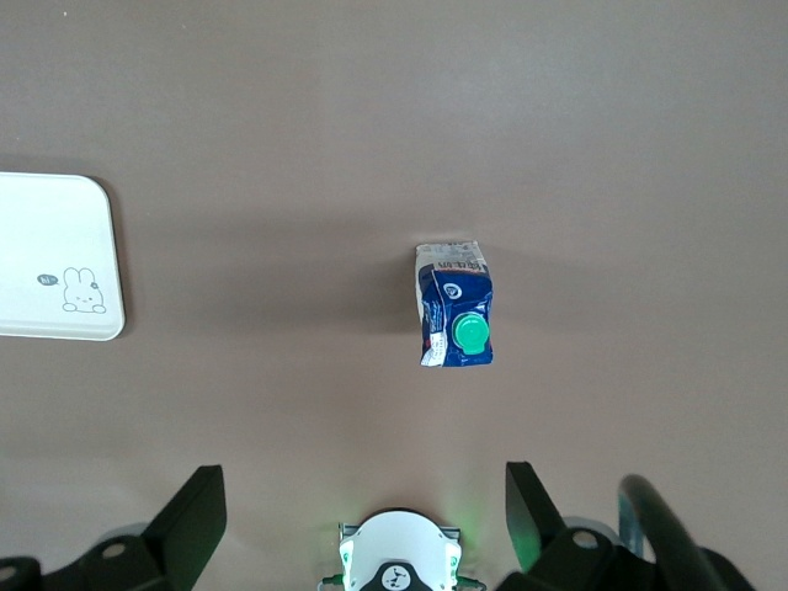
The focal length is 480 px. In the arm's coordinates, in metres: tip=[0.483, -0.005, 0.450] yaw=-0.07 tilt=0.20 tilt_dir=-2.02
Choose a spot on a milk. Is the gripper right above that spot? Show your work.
Milk: at (454, 320)
Going straight down, the gripper lands at: (410, 238)
Error right in the image ≈ 0.046 m
Error up in the image ≈ -0.038 m
Image right, in the arm's axes = (cos(yaw), sin(yaw)) = (cos(-0.07), sin(-0.07)) = (0.998, -0.070)
Image up, in the arm's axes = (-sin(yaw), cos(yaw)) = (0.070, 0.998)
Move = error right · image right + error up · image up = 0.046 · (0.998, -0.070) + (-0.038) · (0.070, 0.998) = (0.043, -0.041) m
New position = tip + move = (0.483, -0.005) + (0.043, -0.041) = (0.526, -0.046) m
Length of the move = √(0.043² + (-0.041)²) = 0.059 m
Lined up (within 0.02 m)? 0.059 ≥ 0.02, so no
